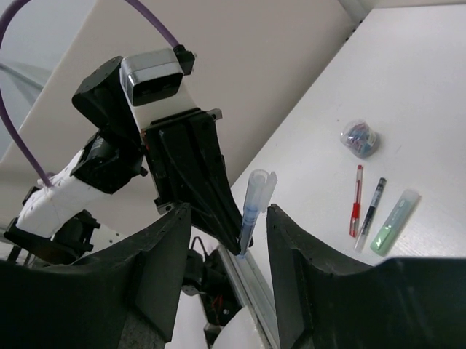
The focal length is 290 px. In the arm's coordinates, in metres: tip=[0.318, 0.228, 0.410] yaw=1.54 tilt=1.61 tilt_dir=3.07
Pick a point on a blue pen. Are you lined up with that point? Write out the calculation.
Blue pen: pixel (253, 207)
Going straight down, the gripper lands at: (459, 343)
Error right in the image ≈ -0.003 m
Error up in the image ≈ 0.015 m
Image right, in the arm's axes = (cos(yaw), sin(yaw)) = (cos(1.54), sin(1.54)) = (0.031, 1.000)
Image up, in the arm's axes = (-sin(yaw), cos(yaw)) = (-1.000, 0.031)
Move = error right × image right + error up × image up = -0.003 × (0.031, 1.000) + 0.015 × (-1.000, 0.031) = (-0.015, -0.003) m
New position = tip + move = (0.318, 0.228) + (-0.015, -0.003) = (0.303, 0.225) m
Length of the move = √((-0.015)² + (-0.003)²) = 0.015 m
Lined up (within 0.02 m)? 0.015 < 0.02, so yes
